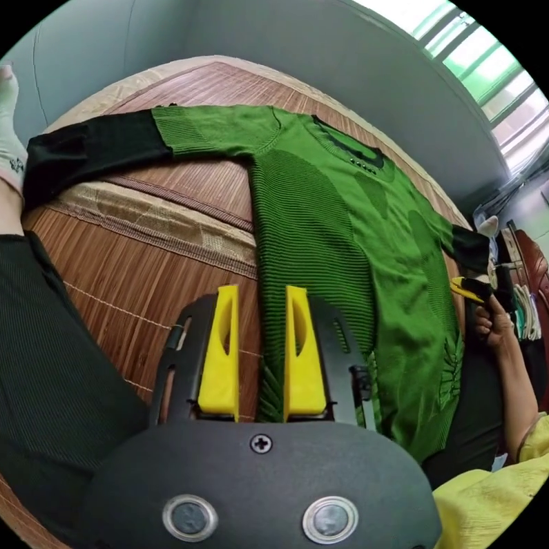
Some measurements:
- Tell me how far it is between the spot at pixel (349, 284) and the spot at pixel (313, 221). Use cm. A rough figure will do.
- Around 10cm
- Which is nearer to us in this shot, the spot at pixel (349, 284) or the spot at pixel (145, 334)?
- The spot at pixel (145, 334)
- Judging by depth only, is the spot at pixel (101, 320) nearer to the viewer than the spot at pixel (386, 164)? Answer yes or no.
- Yes
- How far away from the viewer does the spot at pixel (345, 239) sit? Use cm. A rough figure will do.
- Around 26cm
- How far does the camera sit from the spot at pixel (257, 389)? Use cm. A rough figure will do.
- Around 17cm
- Along the viewing direction, how far away is the spot at pixel (313, 221)? Use cm. A rough figure will do.
- Around 25cm
- Estimate the distance that separates the spot at pixel (145, 334) and the spot at pixel (386, 164). Use cm. A rough figure will do.
- Around 67cm
